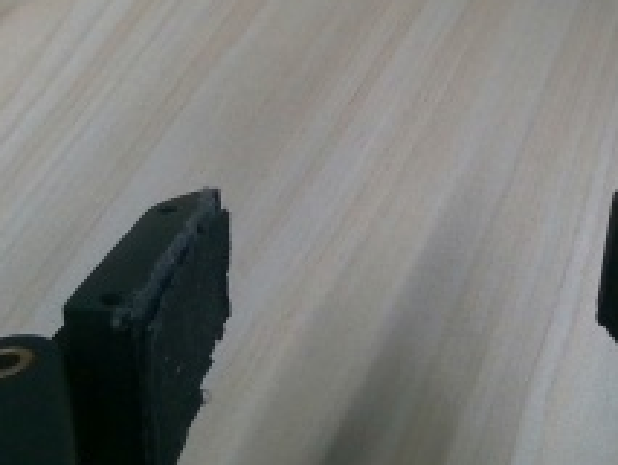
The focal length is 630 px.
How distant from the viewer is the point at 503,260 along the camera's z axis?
15.1cm

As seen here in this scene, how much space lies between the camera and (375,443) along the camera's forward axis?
13.5 centimetres

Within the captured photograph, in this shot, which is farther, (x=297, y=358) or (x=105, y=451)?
(x=297, y=358)

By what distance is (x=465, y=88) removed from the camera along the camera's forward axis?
6.69 inches

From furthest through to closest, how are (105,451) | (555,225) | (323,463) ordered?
1. (555,225)
2. (323,463)
3. (105,451)

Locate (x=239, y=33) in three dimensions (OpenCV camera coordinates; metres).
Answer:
(-0.019, -0.055, 0.174)

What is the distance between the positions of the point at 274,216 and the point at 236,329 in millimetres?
29

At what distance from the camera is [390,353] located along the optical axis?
0.467 feet

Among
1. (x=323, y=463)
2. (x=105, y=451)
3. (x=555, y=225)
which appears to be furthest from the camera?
(x=555, y=225)

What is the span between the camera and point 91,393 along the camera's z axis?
73mm

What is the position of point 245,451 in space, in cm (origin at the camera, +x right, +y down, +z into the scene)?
(-1.3, 4.5, 13.4)

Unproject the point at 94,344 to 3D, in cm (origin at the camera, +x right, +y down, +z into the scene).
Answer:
(-2.3, 1.2, 7.1)

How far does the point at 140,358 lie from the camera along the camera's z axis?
71 mm

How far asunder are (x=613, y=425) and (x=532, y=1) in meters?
0.122

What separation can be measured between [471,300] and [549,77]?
0.235 ft

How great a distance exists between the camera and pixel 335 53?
17.3 centimetres

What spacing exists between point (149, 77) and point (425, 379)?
4.08 inches

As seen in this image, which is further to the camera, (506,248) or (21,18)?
(21,18)

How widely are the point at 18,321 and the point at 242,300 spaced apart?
0.048 meters

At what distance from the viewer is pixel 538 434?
13.6 cm

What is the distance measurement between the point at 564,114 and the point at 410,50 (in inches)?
1.83

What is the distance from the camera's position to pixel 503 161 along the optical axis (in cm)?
16.2
